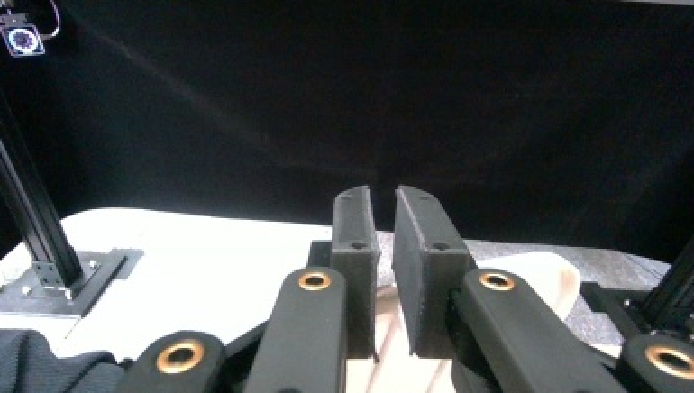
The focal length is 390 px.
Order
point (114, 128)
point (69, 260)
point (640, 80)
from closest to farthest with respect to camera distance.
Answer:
point (640, 80), point (114, 128), point (69, 260)

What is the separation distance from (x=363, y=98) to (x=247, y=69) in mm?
326

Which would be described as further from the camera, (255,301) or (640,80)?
(255,301)

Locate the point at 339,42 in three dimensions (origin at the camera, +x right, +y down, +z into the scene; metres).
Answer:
(-0.019, -0.401, 1.025)

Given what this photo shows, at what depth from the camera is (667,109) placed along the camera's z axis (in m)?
1.106

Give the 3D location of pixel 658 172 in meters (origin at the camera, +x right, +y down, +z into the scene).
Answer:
(0.971, -0.076, 1.220)

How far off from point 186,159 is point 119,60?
32.8 cm

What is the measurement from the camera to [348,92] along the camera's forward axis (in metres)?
1.101

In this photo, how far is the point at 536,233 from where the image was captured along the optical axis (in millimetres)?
1371

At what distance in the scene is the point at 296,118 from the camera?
1150mm

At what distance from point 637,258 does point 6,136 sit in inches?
80.84

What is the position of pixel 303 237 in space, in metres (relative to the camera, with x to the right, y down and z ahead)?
(-0.175, 0.165, 1.586)

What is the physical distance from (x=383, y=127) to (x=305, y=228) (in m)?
0.641

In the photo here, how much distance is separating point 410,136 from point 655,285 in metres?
1.096

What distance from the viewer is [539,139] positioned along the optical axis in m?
1.166

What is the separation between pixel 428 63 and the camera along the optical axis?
1.050 meters

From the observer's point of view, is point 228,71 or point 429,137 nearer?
point 228,71

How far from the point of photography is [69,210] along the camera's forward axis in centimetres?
134.3

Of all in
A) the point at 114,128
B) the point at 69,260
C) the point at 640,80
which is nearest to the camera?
the point at 640,80

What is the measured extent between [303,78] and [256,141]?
24.9cm

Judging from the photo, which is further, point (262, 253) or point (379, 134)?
point (262, 253)

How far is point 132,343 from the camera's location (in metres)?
1.126

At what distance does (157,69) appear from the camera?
107.6cm
